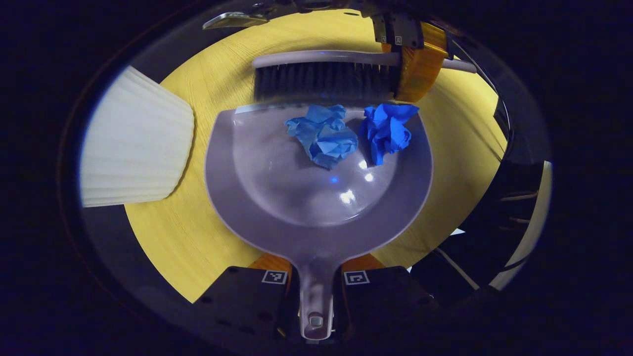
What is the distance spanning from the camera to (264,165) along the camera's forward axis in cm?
15.4

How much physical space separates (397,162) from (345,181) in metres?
0.060

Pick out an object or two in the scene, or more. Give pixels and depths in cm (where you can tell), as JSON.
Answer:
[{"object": "grey plastic dustpan", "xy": [317, 197], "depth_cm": 15.3}, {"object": "yellow wooden desktop", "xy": [198, 232]}, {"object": "white ribbed garbage bin", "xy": [133, 144]}]

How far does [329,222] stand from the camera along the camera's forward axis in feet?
0.490

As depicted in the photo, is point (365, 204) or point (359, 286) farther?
point (365, 204)

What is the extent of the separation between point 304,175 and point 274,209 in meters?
0.050

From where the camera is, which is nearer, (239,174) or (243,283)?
(243,283)

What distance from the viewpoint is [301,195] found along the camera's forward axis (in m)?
0.154

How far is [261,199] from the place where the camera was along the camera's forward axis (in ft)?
0.502

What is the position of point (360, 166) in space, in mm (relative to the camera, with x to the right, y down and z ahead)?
(44, -16, 151)

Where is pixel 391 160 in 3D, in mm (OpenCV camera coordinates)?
(79, -24, 149)

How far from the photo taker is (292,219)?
15.1cm

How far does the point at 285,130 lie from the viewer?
151 millimetres

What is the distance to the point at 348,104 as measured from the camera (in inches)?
5.56

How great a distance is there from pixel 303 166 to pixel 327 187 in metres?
0.033

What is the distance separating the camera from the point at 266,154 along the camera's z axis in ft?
0.503

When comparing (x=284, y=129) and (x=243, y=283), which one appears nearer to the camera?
(x=243, y=283)
